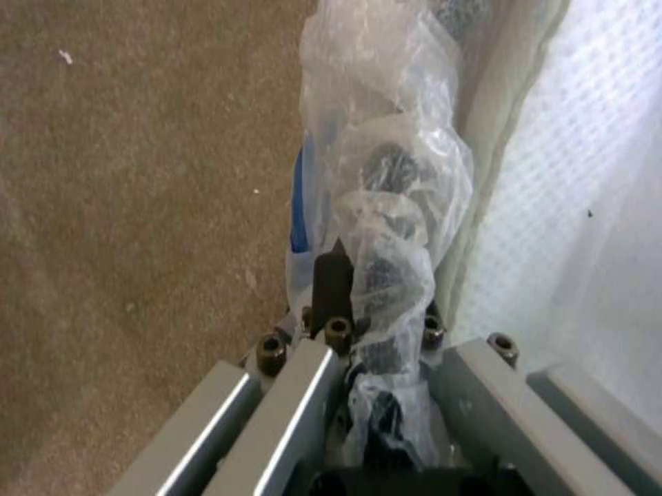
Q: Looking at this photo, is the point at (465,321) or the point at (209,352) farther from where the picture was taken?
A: point at (209,352)
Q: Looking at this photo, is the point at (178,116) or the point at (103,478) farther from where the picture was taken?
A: point at (178,116)
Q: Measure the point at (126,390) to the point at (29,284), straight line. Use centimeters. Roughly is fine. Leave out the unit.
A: 12
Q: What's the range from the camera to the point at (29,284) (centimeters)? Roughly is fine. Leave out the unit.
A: 32
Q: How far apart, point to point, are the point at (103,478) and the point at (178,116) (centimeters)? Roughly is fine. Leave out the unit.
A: 28
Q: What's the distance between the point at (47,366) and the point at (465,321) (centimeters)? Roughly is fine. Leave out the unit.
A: 36
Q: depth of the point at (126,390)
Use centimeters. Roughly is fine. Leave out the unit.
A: 32
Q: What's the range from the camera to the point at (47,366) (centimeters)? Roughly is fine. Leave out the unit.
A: 31
